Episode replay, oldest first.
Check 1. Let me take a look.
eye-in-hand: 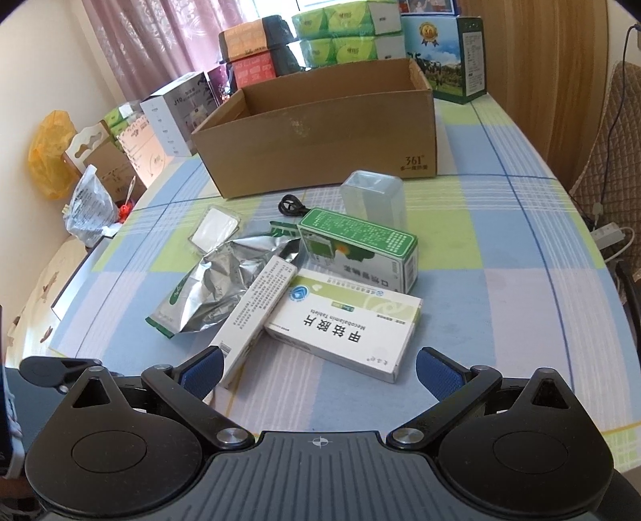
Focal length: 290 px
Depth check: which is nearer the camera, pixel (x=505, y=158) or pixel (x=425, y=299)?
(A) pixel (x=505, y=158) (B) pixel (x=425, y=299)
B
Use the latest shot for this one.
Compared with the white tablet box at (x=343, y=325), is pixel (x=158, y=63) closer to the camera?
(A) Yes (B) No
B
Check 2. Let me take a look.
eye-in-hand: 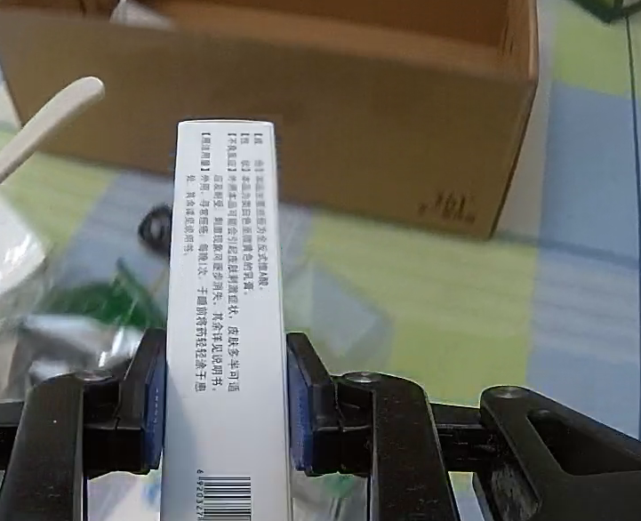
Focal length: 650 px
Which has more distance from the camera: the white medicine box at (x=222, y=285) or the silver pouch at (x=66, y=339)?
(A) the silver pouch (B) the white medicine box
A
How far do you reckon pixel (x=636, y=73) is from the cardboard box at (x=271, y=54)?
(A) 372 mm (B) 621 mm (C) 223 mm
A
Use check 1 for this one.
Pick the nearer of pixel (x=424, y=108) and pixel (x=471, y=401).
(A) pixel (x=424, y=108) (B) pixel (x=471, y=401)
B
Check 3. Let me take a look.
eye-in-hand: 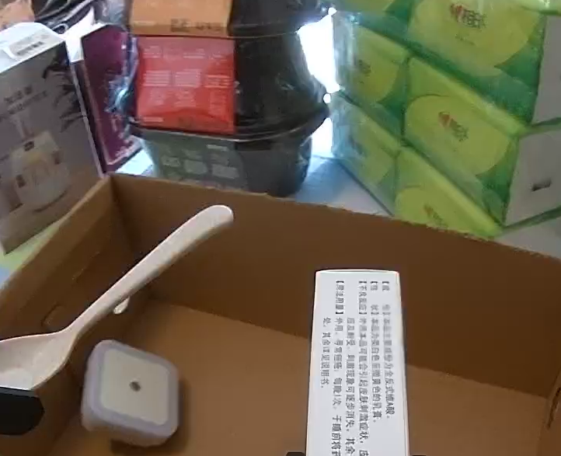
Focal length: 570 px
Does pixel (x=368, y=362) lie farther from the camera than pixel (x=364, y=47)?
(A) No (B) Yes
A
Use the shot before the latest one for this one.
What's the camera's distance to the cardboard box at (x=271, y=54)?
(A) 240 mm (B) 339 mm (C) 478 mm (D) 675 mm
B
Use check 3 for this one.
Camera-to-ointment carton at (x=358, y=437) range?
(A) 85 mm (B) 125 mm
B
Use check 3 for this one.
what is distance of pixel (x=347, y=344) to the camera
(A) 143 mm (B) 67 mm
A
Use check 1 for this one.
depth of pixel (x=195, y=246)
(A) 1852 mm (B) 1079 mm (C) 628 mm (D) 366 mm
D
